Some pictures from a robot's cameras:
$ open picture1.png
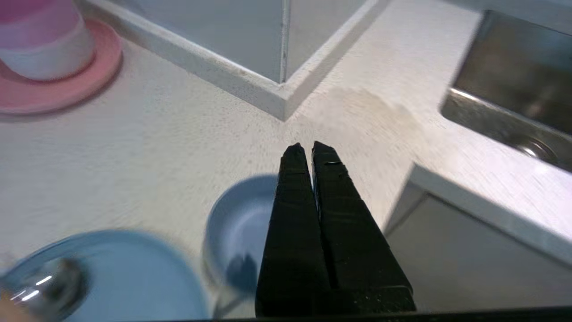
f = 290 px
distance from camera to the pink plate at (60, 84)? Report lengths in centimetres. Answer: approximately 39.0 cm
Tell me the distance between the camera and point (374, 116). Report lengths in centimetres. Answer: approximately 43.3 cm
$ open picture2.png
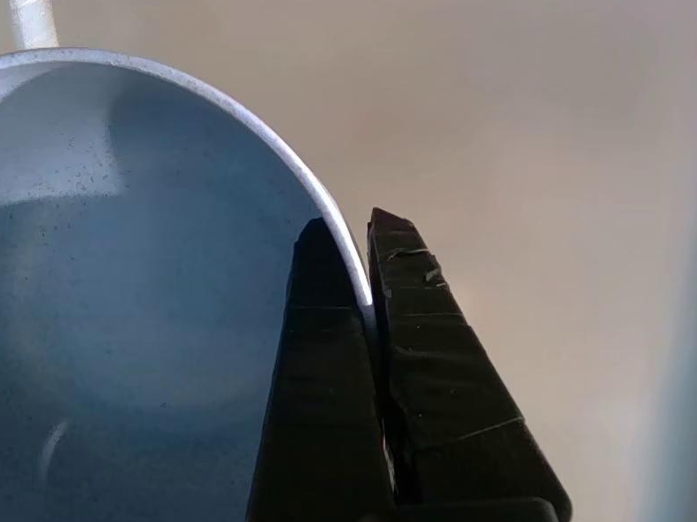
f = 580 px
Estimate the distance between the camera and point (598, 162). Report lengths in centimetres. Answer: approximately 23.2 cm
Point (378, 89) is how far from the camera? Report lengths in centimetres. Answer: approximately 25.2 cm
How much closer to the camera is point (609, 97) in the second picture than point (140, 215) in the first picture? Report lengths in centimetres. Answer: 8.1 cm
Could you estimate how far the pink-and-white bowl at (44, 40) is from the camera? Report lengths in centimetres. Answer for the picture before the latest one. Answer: approximately 34.7 cm
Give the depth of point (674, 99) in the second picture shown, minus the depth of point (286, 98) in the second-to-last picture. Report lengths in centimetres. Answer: -15.6 cm
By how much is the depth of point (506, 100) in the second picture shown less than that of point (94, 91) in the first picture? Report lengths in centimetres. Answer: 16.1 cm
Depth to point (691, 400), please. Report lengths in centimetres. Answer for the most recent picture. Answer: approximately 25.0 cm
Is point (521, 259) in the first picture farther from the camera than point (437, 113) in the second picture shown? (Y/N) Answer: Y
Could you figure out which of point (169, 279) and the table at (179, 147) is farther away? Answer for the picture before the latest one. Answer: the table at (179, 147)
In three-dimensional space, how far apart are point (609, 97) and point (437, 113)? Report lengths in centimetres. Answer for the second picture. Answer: approximately 6.6 cm
